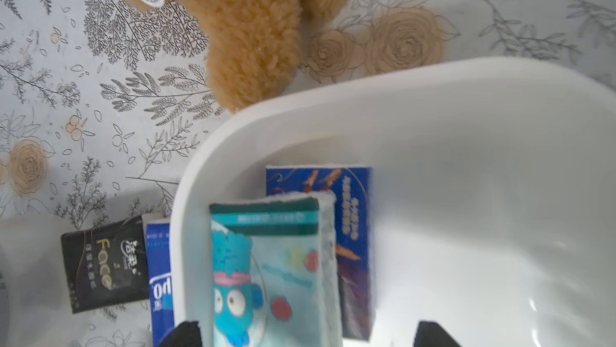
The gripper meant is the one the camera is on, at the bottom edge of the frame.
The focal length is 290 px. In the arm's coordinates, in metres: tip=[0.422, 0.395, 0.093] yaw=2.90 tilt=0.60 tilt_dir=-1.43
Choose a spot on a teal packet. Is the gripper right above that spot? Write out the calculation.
Teal packet: at (278, 344)
Going straight down, the gripper lands at: (316, 325)
Gap right in the picture ~ -0.014 m
Gap up in the picture ~ -0.007 m
Picture right, in the arm's axes = (cos(yaw), sin(yaw)) = (cos(2.90), sin(2.90)) = (-0.971, 0.239)
Picture up, in the arm's axes = (-sin(yaw), cos(yaw)) = (-0.239, -0.971)
Move = gap right * picture right + gap up * picture up = -0.014 * (-0.971, 0.239) + (-0.007) * (-0.239, -0.971) = (0.015, 0.003) m
New position = tip + move = (0.422, 0.395) + (0.015, 0.003) = (0.437, 0.398) m
Length of the move = sqrt(0.015**2 + 0.003**2) = 0.015 m
Lined up (within 0.02 m)? 0.015 < 0.02, so yes
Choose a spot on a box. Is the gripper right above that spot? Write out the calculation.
Box: at (347, 181)
Going straight down, the gripper lands at: (316, 325)
Gap right in the picture ~ 0.008 m
Gap up in the picture ~ 0.049 m
Picture right, in the arm's axes = (cos(yaw), sin(yaw)) = (cos(2.90), sin(2.90)) = (-0.971, 0.239)
Picture up, in the arm's axes = (-sin(yaw), cos(yaw)) = (-0.239, -0.971)
Move = gap right * picture right + gap up * picture up = 0.008 * (-0.971, 0.239) + 0.049 * (-0.239, -0.971) = (-0.019, -0.046) m
New position = tip + move = (0.422, 0.395) + (-0.019, -0.046) = (0.403, 0.349) m
Length of the move = sqrt((-0.019)**2 + (-0.046)**2) = 0.050 m
Lined up (within 0.02 m)? 0.050 >= 0.02, so no
